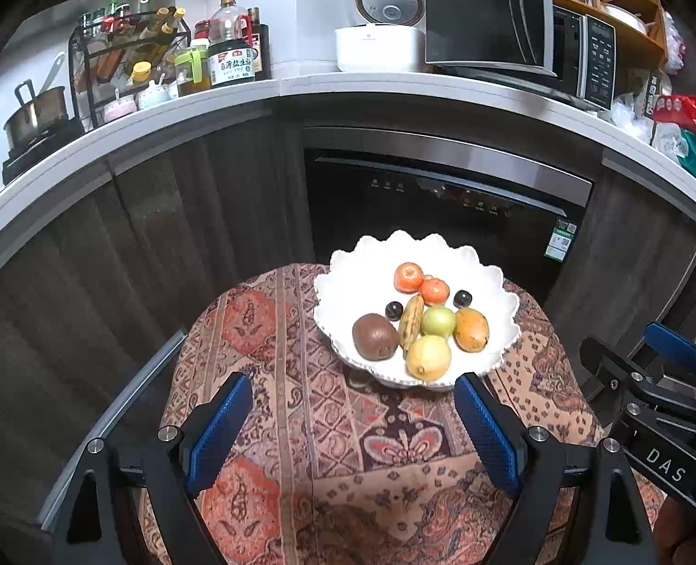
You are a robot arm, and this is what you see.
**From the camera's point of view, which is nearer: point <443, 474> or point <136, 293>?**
Point <443, 474>, by the look of it.

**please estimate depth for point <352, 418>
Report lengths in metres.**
The camera is 0.31 meters from point <352, 418>.

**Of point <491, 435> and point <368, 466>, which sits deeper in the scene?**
Point <368, 466> is more distant.

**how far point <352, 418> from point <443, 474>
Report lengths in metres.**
Looks like 0.13 meters.

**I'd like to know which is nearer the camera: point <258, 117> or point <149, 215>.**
Point <149, 215>, by the look of it.

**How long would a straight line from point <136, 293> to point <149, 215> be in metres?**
approx 0.13 meters

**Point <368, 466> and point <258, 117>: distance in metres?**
Looks like 0.63 meters.

